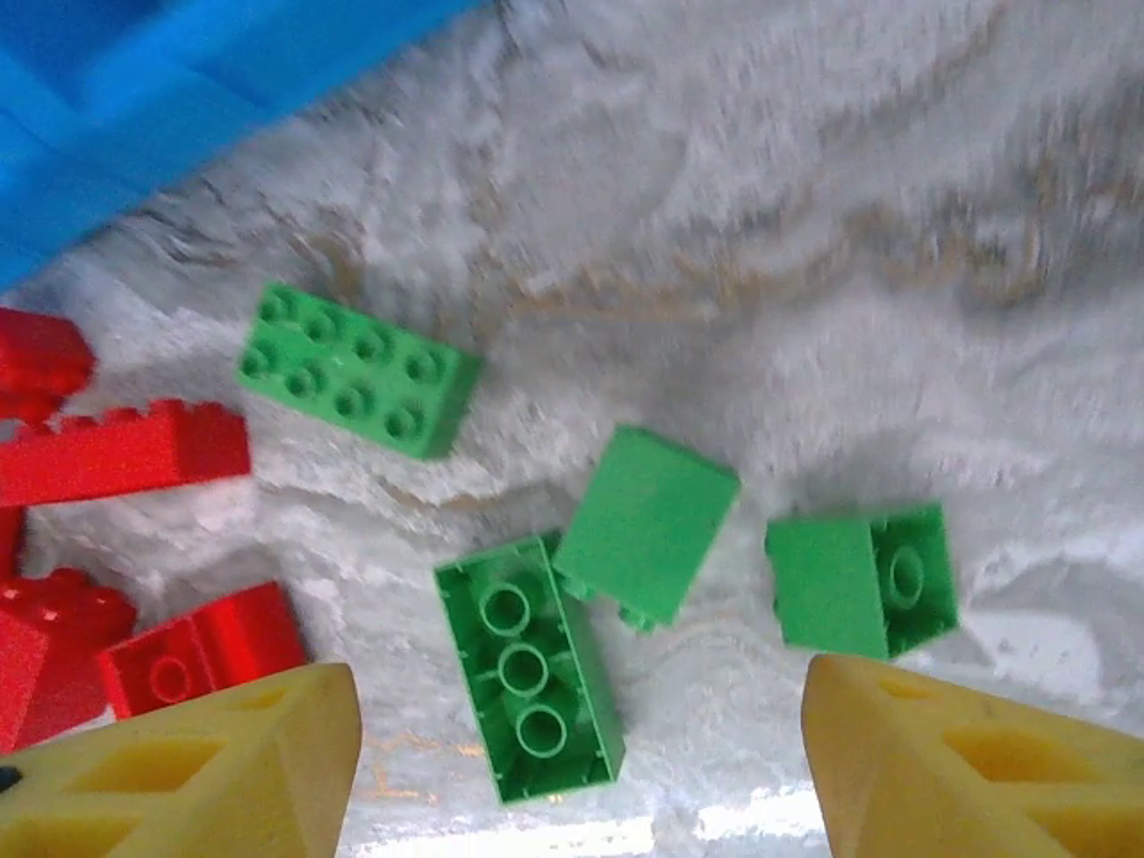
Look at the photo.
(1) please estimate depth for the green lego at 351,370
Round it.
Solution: ~8 inches
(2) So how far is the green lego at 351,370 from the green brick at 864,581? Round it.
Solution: ~6 inches
